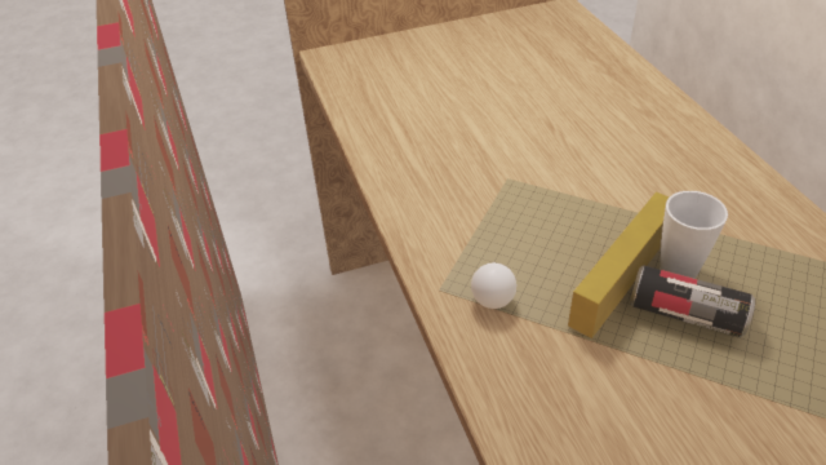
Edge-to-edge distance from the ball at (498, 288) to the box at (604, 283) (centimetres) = 7
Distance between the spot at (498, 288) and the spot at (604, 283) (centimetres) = 12
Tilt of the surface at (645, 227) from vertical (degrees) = 89
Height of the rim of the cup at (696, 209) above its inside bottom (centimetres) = 10
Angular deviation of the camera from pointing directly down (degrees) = 47
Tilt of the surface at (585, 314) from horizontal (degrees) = 90
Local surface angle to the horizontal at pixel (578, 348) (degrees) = 0
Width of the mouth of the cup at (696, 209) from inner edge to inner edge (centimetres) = 7
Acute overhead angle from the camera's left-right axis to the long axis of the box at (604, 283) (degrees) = 52
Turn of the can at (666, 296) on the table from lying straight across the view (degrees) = 24
